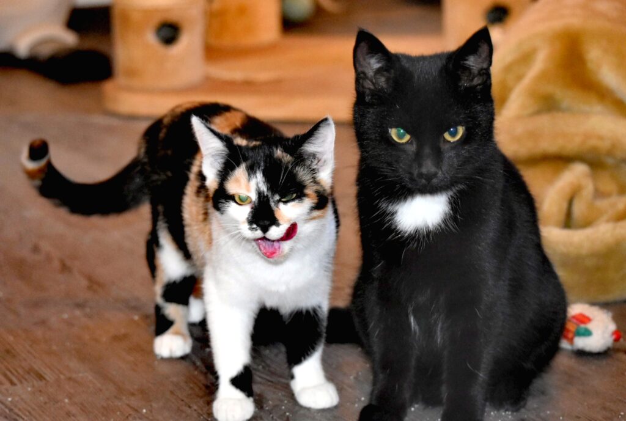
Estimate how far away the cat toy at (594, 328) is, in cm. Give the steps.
Edges: (561, 338), (622, 338)
Actual size ≈ 5.4 cm
Apparent size = 622 - 561 = 61 px
Focal length ≈ 1800 px
Distance from the camera = focal length × actual size / apparent size = 1800 × 5.4 / 61 = 159.3 cm
